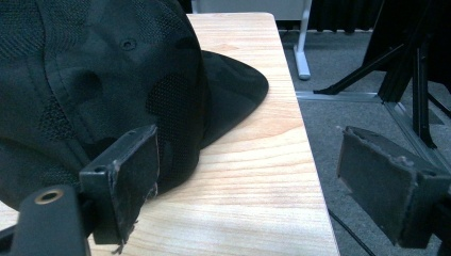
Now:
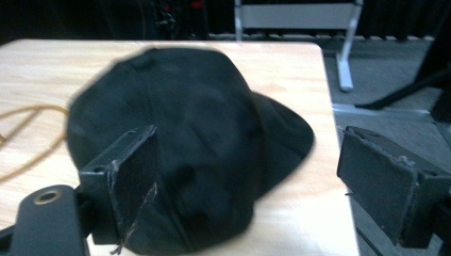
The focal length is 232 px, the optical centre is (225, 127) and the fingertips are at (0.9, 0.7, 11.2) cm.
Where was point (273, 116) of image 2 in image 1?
[224, 69]
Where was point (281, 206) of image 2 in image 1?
[232, 149]
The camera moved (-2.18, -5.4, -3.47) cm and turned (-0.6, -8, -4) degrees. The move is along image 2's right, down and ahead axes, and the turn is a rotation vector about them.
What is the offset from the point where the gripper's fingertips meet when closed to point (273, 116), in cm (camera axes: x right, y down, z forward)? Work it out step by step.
Same point in image 1: (224, 69)
Lens distortion: small
With the camera's turn undone = (224, 69) rotated by (0.6, 8, 4) degrees = (261, 67)
Disparity in y = 67 - 116 = -49 px
Pixels from centre = 67 - 127 = -60 px
Depth = (focal length * move down - pixels from centre * move ahead) / disparity = (232 * (-5.4) - (-60) * (-3.47)) / (-49) = (-1252.8 - 208.2) / (-49) = -1461 / (-49) = 29.8 cm
Right of the camera = (x - centre x) * depth / focal length = (273 - 225) * 29.8 / 232 = 6.2 cm
Down from the camera = (y - centre y) * depth / focal length = (116 - 127) * 29.8 / 232 = -1.4 cm
From the fingertips = (right, down, depth) - fingertips = (6.2, -1.4, 29.8) - (0.9, 0.7, 11.2) = (5.3, -2.1, 18.6) cm
Between the fingers? no
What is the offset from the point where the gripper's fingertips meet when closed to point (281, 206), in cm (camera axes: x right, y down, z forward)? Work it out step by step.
Same point in image 1: (232, 149)
Lens distortion: small
With the camera's turn undone = (232, 149) rotated by (0.6, 8, 4) degrees = (263, 148)
Disparity in y = 148 - 206 = -58 px
Pixels from centre = 148 - 127 = 21 px
Depth = (focal length * move down - pixels from centre * move ahead) / disparity = (232 * (-5.4) - 21 * (-3.47)) / (-58) = (-1252.8 - (-72.87)) / (-58) = -1179.93 / (-58) = 20.3 cm
Right of the camera = (x - centre x) * depth / focal length = (281 - 225) * 20.3 / 232 = 4.9 cm
Down from the camera = (y - centre y) * depth / focal length = (206 - 127) * 20.3 / 232 = 6.9 cm
From the fingertips = (right, down, depth) - fingertips = (4.9, 6.9, 20.3) - (0.9, 0.7, 11.2) = (4.0, 6.2, 9.1) cm
Between the fingers? no
